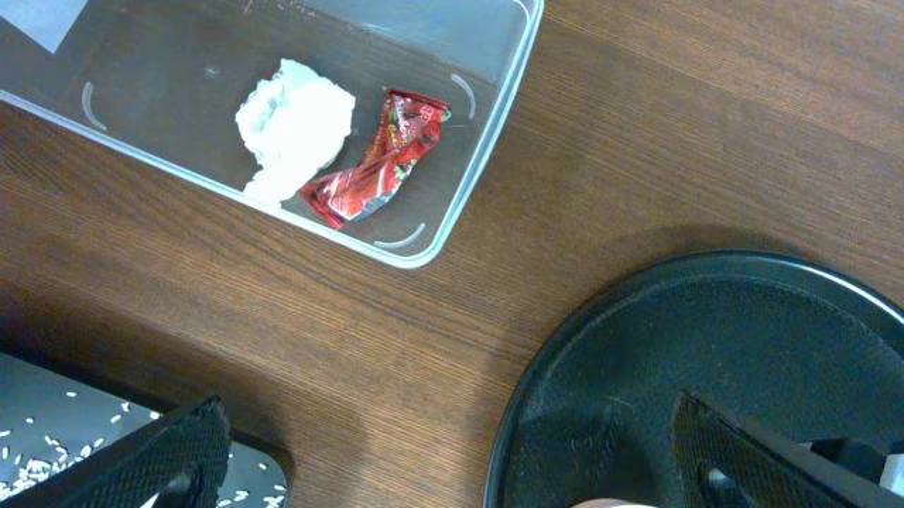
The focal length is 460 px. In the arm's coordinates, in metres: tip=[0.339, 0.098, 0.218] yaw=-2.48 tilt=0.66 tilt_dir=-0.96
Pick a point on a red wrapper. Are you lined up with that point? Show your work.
Red wrapper: at (346, 195)
Going straight down, the gripper lands at: (436, 368)
Gap right in the picture ~ -0.061 m
Gap up in the picture ~ 0.110 m
Picture right, in the arm's axes = (cos(yaw), sin(yaw)) = (cos(-2.48), sin(-2.48)) = (-0.789, -0.614)
Picture up, in the arm's axes = (-sin(yaw), cos(yaw)) = (0.614, -0.789)
Move = gap right * picture right + gap up * picture up = -0.061 * (-0.789, -0.614) + 0.110 * (0.614, -0.789) = (0.116, -0.049) m
Target = tip + move = (0.339, 0.098) + (0.116, -0.049) = (0.455, 0.049) m
Length of the move = sqrt(0.116**2 + (-0.049)**2) = 0.126 m
Lined up (within 0.02 m)? 0.126 >= 0.02, so no
